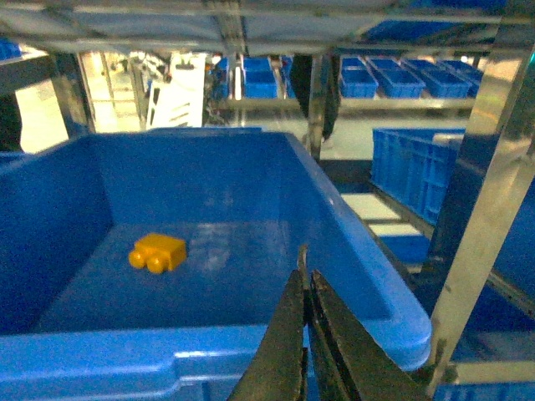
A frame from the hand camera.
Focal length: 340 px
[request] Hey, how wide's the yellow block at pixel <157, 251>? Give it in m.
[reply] 0.072 m
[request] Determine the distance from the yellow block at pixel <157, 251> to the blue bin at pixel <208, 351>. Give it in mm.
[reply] 380 mm
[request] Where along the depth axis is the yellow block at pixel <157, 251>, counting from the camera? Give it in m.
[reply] 0.486 m
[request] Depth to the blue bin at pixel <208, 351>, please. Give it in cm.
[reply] 13.4 cm
